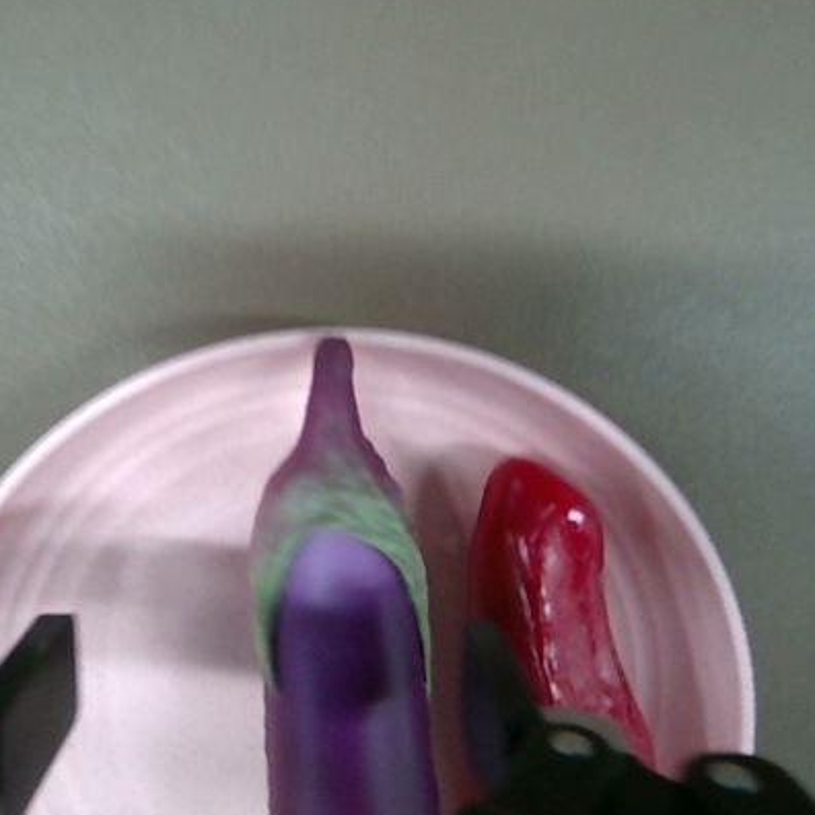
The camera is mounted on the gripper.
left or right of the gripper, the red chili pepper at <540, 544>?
right
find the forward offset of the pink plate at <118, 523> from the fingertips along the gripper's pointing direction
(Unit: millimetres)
37
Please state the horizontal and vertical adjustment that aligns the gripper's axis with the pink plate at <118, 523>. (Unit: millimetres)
left: 40, up: 22
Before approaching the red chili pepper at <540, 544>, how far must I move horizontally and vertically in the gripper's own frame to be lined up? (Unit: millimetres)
right: 59, up: 24
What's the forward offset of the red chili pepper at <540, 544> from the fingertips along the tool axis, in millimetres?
13
